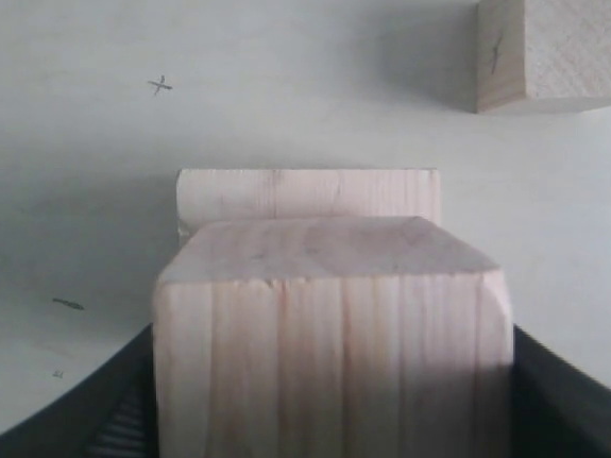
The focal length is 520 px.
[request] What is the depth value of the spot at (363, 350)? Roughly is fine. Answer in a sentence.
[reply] The range from the camera to the spot at (363, 350) is 84 mm.
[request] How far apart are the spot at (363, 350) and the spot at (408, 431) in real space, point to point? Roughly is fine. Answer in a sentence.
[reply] The vector from the spot at (363, 350) to the spot at (408, 431) has a length of 16 mm.
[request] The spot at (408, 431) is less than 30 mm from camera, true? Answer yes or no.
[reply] no
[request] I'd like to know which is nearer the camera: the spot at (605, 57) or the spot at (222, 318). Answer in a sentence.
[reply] Of the spot at (605, 57) and the spot at (222, 318), the one in front from the camera's view is the spot at (222, 318).
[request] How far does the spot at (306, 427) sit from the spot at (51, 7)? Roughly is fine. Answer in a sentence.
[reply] Taking depth into account, the spot at (51, 7) and the spot at (306, 427) are 220 mm apart.
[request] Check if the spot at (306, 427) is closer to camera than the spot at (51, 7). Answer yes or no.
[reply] yes
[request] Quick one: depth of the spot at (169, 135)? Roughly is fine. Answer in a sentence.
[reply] The spot at (169, 135) lies at roughly 232 mm from the camera.
